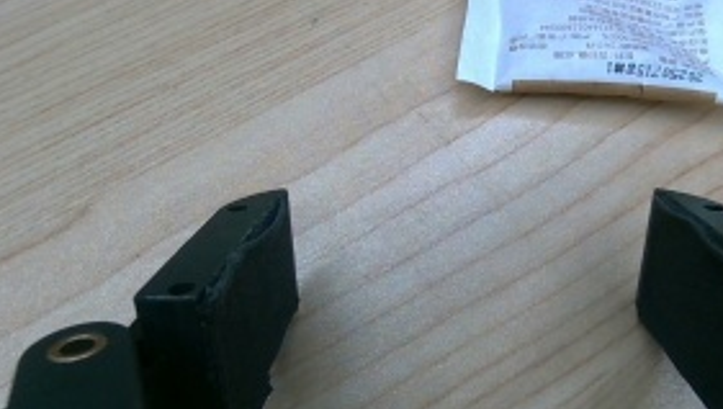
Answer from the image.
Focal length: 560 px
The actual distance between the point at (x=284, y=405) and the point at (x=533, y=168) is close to 6.7cm.
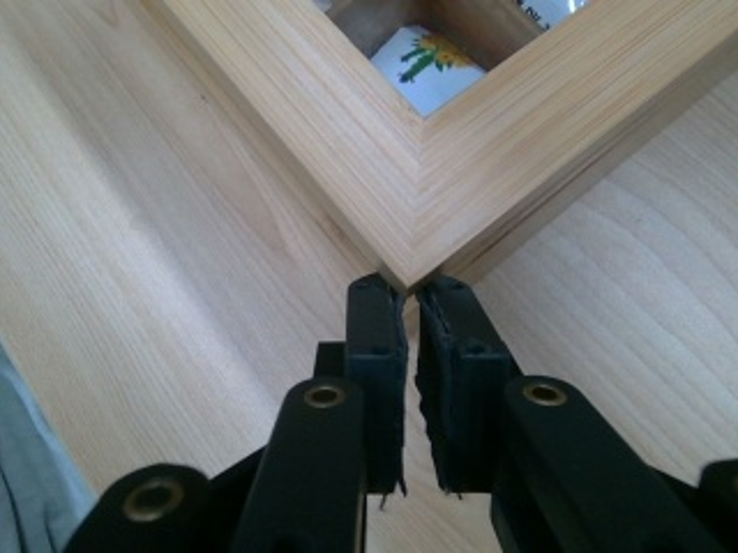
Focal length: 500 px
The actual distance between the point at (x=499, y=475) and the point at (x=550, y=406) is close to 1.6cm.
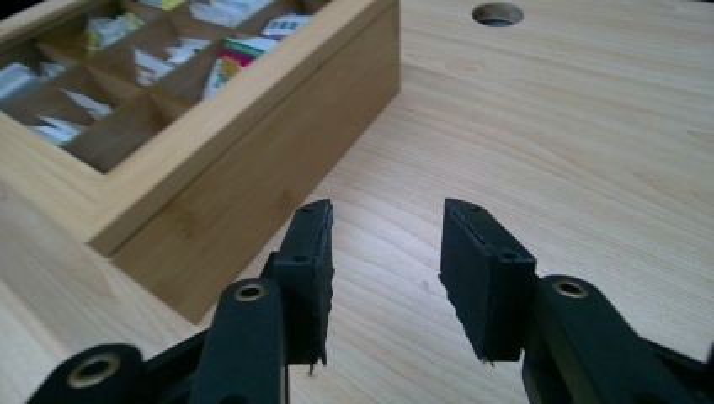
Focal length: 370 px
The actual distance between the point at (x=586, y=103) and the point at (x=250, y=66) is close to 24.1cm.
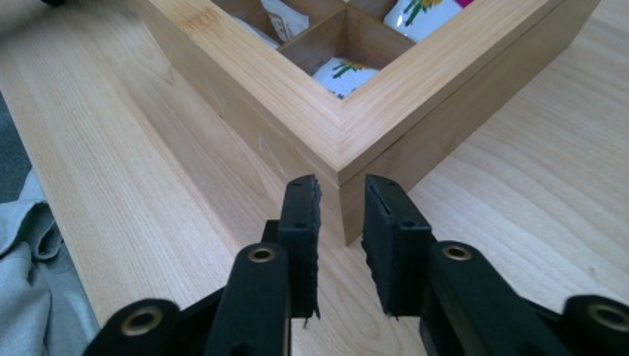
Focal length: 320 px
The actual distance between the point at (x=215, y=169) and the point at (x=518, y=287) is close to 19.4cm.
